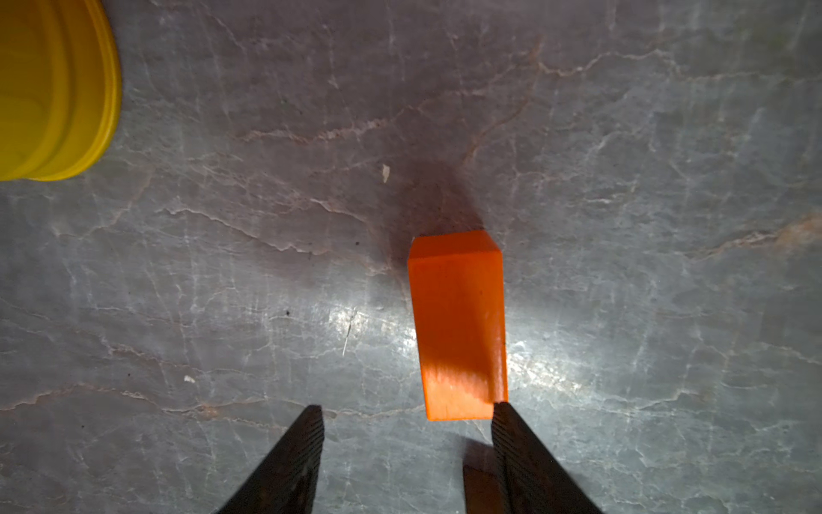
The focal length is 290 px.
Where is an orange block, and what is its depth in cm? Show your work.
Position in the image: (455, 263)
Opposite edges: (416, 332), (504, 322)
Apparent size = sqrt((504 - 416)^2 + (332 - 322)^2) = 89 px
Real size: about 2.9 cm
Depth = focal length * real size / apparent size = 290 * 2.9 / 89 = 9.4 cm
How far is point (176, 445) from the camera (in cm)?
16.5
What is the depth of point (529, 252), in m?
0.117
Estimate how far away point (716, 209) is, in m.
0.106
